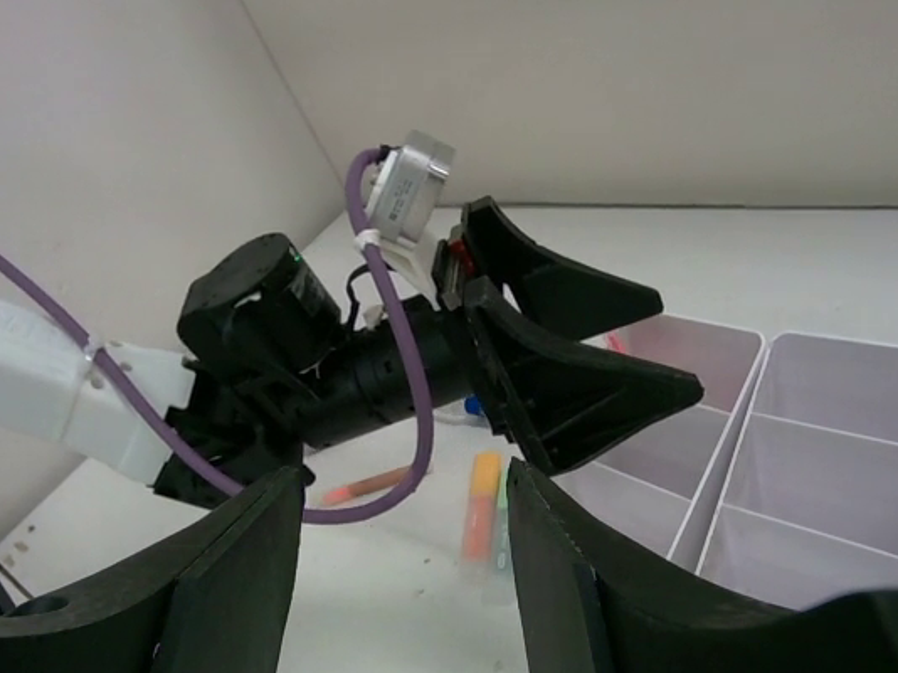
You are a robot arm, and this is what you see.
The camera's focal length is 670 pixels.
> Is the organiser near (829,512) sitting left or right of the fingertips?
right
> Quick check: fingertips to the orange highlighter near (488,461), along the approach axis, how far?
0.230 m
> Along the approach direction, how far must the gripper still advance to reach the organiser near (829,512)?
0.111 m
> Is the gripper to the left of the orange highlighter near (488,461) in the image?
yep
